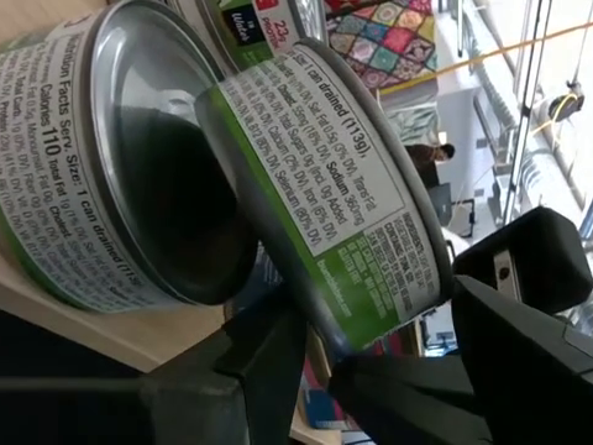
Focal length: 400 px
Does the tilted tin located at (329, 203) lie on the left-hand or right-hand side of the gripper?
left
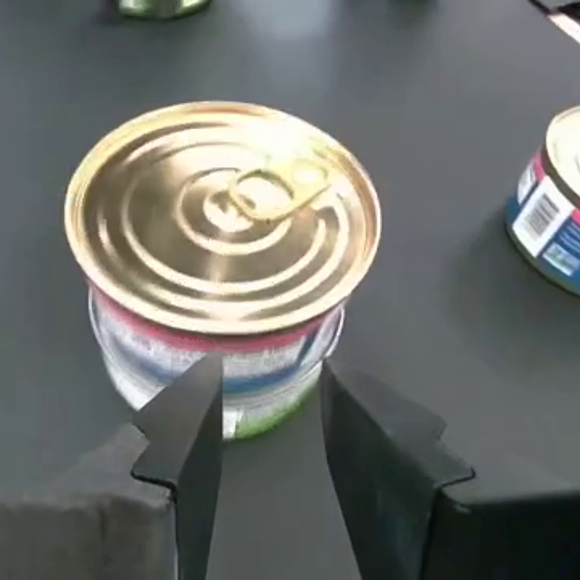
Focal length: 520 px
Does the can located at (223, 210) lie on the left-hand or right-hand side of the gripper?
left
